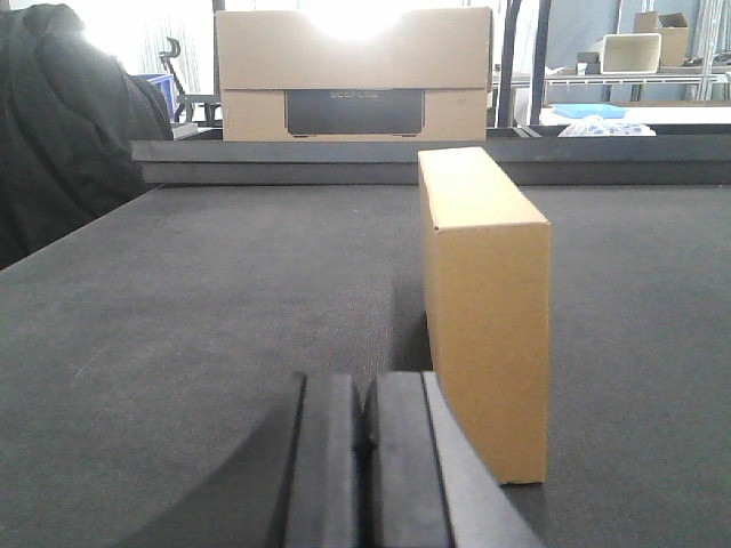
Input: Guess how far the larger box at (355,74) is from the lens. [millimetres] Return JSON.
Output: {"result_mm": 985}
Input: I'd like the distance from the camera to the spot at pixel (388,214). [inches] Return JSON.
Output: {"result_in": 33.4}
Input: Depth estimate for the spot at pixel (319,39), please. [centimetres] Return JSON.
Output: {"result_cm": 97.0}
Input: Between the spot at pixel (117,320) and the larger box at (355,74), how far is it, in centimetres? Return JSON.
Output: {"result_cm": 63.1}
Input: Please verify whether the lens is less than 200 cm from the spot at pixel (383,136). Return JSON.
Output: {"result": true}
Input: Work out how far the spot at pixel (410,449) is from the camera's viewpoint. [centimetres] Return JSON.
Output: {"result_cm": 8.8}
